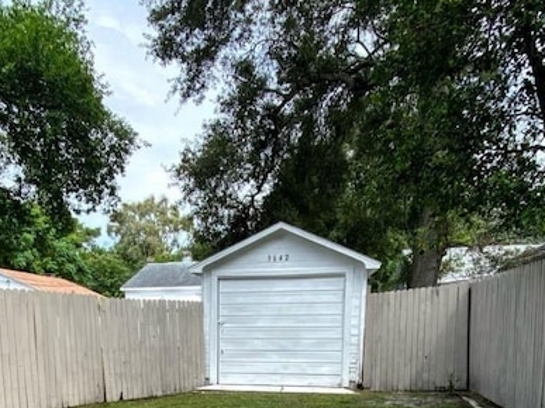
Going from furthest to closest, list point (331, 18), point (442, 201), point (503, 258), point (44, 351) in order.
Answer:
1. point (503, 258)
2. point (331, 18)
3. point (44, 351)
4. point (442, 201)

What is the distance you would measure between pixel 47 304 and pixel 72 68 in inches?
163

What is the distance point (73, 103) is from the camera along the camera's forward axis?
867 centimetres

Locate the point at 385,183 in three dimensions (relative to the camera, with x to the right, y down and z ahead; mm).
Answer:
(1061, -180, 5085)

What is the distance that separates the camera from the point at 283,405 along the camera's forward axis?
6.83 metres

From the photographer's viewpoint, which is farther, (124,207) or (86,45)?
(124,207)

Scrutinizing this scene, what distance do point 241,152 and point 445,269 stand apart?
13442 millimetres

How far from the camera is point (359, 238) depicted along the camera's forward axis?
47.4ft

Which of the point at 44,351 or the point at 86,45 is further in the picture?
the point at 86,45

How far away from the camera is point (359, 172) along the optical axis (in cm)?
902

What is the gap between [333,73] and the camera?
10905 millimetres

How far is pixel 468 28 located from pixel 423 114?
759mm

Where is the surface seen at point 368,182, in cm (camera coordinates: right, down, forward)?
(98, -21, 552)

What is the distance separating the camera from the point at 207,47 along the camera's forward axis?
11.0 m

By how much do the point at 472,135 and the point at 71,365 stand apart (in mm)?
5650

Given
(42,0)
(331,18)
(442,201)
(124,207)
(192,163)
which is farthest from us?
(124,207)

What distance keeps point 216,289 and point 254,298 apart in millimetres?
757

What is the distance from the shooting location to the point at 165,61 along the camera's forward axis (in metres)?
11.3

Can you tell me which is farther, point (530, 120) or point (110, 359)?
point (110, 359)

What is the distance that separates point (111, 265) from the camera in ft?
106

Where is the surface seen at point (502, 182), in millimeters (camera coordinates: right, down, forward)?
(1756, -152, 4202)

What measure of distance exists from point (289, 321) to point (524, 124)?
18.0ft

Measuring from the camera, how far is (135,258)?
3853cm
